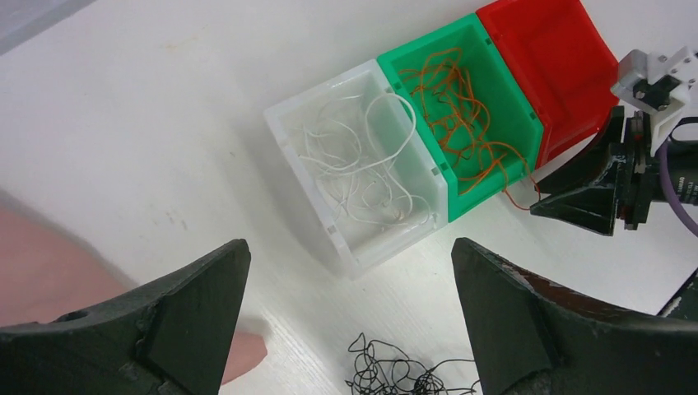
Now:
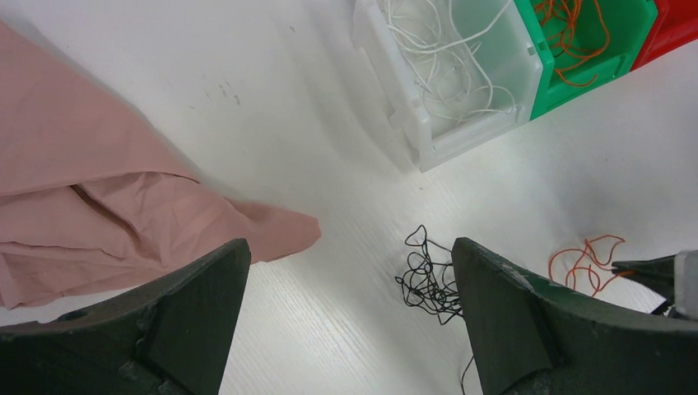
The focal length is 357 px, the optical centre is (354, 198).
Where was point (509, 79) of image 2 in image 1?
[423, 191]
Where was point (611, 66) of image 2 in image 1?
[518, 167]
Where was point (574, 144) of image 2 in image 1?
[499, 234]
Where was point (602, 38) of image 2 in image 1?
[506, 143]
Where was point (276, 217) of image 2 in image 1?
hidden
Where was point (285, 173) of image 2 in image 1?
hidden
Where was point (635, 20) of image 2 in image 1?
[526, 133]
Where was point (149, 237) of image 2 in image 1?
hidden
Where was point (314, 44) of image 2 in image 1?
[247, 168]
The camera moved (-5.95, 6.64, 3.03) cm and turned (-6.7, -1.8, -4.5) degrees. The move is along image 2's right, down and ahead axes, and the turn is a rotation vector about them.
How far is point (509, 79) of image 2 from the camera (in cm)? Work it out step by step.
Match in image 1: (423, 191)
Lens distortion: small
Without the rotation = (423, 191) rotated by (6.7, 1.8, 4.5) degrees = (437, 155)
Disparity in y = 155 − 79 = 76 px
Pixels from centre = 155 − 198 = -43 px
Depth = (focal length × move down − pixels from centre × move ahead) ÷ disparity = (357 × 6.64 − (-43) × 3.03) ÷ 76 = (2370.48 − (-130.29)) ÷ 76 = 2500.77 ÷ 76 = 32.9 cm
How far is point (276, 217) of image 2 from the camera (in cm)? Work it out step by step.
Match in image 1: hidden, so can't triangulate
Depth ≈ 31.3 cm
